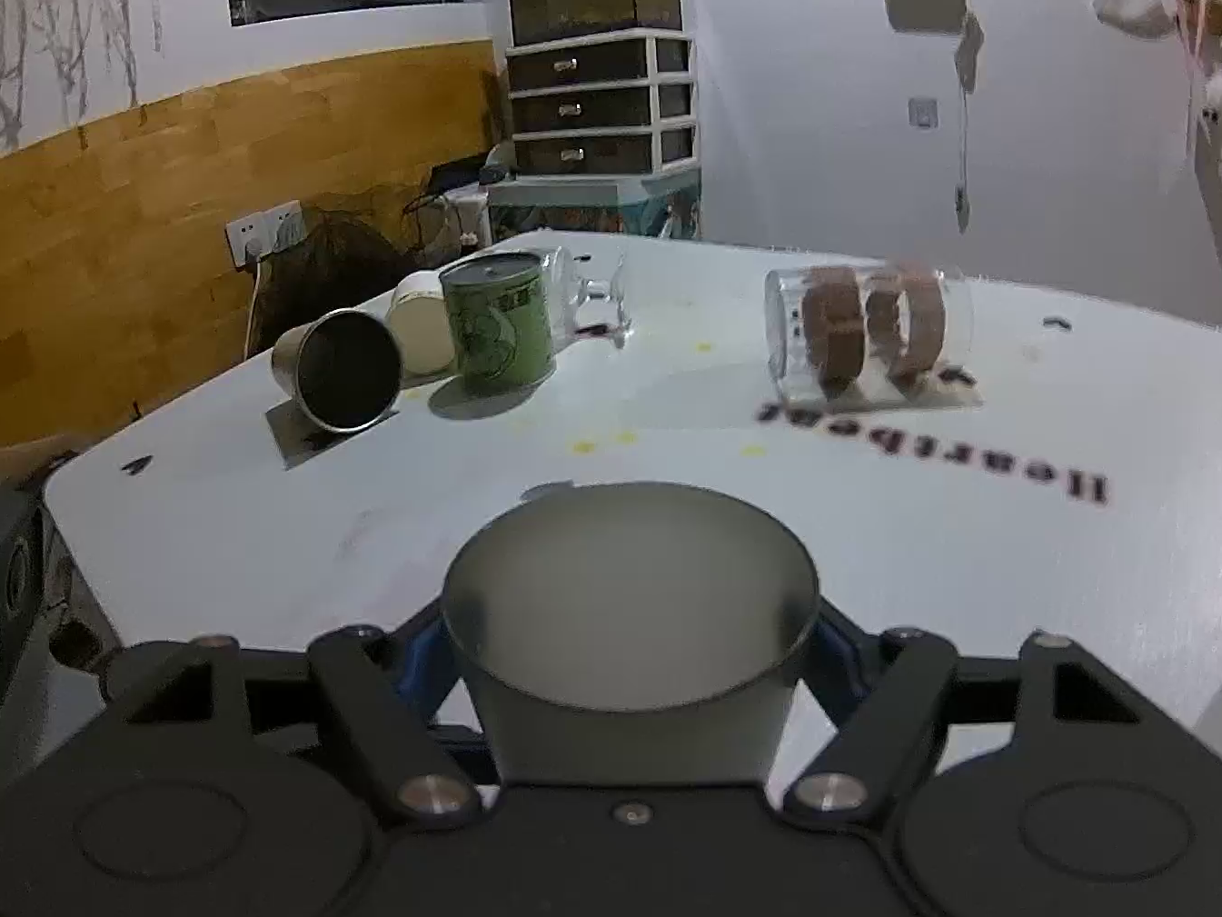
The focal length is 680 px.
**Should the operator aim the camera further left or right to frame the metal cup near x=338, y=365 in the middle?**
left

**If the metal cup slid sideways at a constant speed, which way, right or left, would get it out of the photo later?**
right

